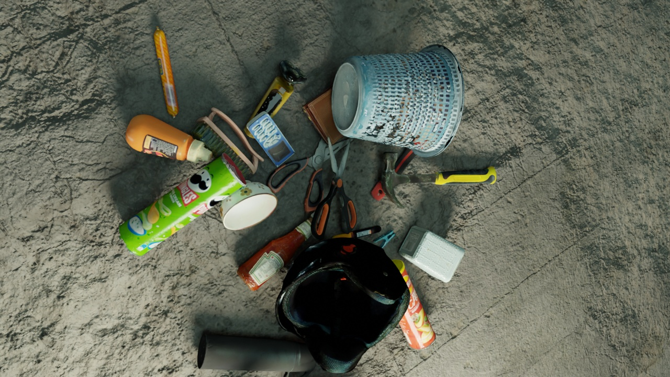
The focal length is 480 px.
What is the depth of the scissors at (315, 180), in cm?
101.5
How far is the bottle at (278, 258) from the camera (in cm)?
99.1
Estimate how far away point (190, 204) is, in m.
0.832
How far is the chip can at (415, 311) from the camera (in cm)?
112.0
